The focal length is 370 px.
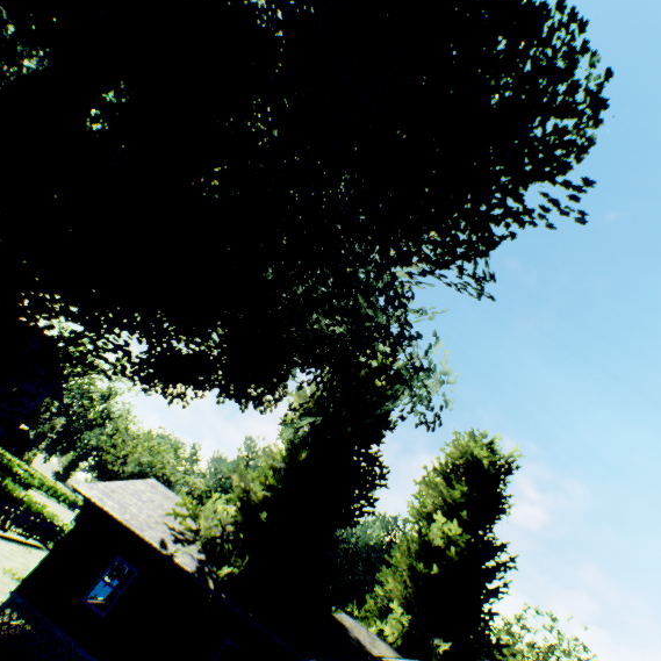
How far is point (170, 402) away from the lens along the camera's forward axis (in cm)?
1701

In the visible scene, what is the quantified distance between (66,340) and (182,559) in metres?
12.3

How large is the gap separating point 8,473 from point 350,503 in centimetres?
5101

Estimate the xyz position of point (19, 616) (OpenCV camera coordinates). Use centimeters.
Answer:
(-1050, 968, 1217)

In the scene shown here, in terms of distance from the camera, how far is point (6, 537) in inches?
931

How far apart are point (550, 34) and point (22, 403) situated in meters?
15.2

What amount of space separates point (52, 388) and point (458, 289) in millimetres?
29630

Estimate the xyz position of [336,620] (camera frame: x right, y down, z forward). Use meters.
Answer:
(0.26, 13.17, 16.23)

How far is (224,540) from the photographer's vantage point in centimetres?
1525

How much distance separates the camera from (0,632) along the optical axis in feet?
38.9

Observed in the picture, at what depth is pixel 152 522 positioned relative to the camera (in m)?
14.6

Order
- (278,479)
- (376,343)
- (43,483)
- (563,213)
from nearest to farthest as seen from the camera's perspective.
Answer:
1. (563,213)
2. (278,479)
3. (376,343)
4. (43,483)

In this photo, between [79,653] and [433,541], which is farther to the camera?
[433,541]

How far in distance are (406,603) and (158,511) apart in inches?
710

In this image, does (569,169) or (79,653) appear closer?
(569,169)

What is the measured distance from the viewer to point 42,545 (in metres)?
28.4

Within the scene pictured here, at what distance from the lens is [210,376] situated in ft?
55.1

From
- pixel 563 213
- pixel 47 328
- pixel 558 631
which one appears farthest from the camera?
pixel 558 631

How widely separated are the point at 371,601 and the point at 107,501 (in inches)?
763

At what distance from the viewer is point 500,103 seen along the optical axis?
1216 cm

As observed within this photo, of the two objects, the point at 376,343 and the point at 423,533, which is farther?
the point at 423,533

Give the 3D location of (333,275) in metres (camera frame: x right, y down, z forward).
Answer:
(0.10, -1.51, 10.63)

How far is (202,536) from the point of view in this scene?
15.9 meters
